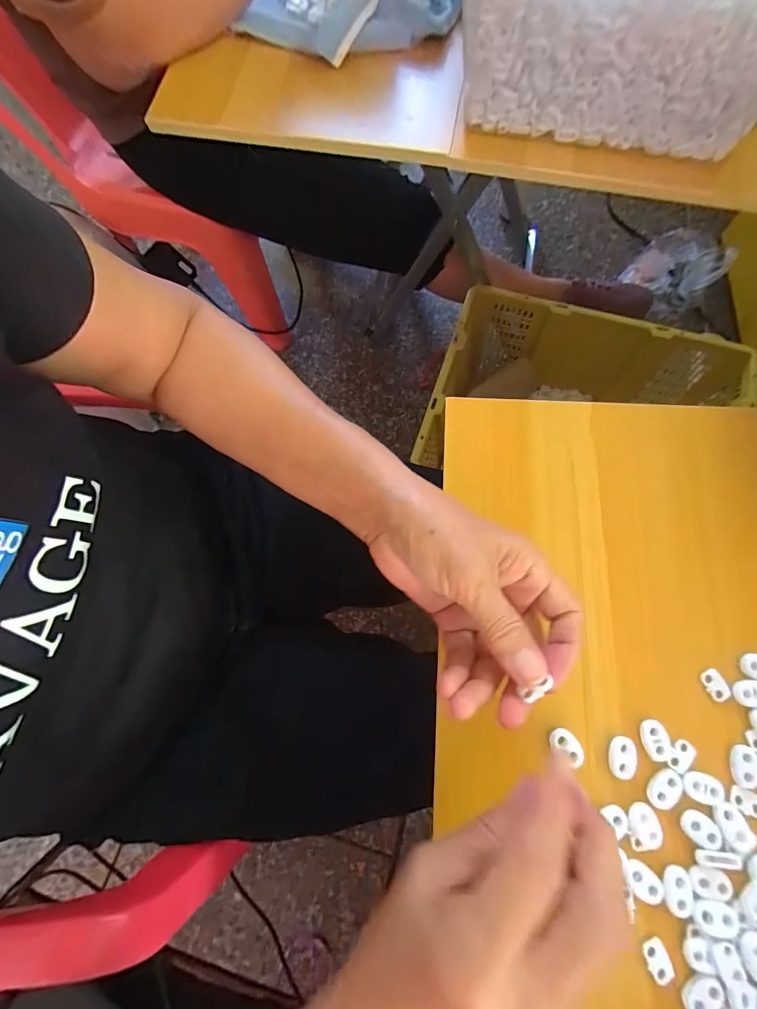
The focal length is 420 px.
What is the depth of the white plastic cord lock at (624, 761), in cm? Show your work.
Edges: (623, 735), (623, 780)
Real size ≈ 2.7 cm
Size in the image = 780 − 735 = 45 px
Distance = focal length × real size / size in the image = 420 × 2.7 / 45 = 25.2 cm
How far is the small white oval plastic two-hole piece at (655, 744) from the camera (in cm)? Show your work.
Edges: (649, 718), (664, 763)
Real size ≈ 2.9 cm
Size in the image = √((664 − 649)² + (763 − 718)²) = 47 px
Distance = focal length × real size / size in the image = 420 × 2.9 / 47 = 25.9 cm
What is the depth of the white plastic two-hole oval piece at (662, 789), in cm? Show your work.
Edges: (665, 768), (665, 811)
Real size ≈ 2.5 cm
Size in the image = 811 − 768 = 43 px
Distance = focal length × real size / size in the image = 420 × 2.5 / 43 = 24.4 cm
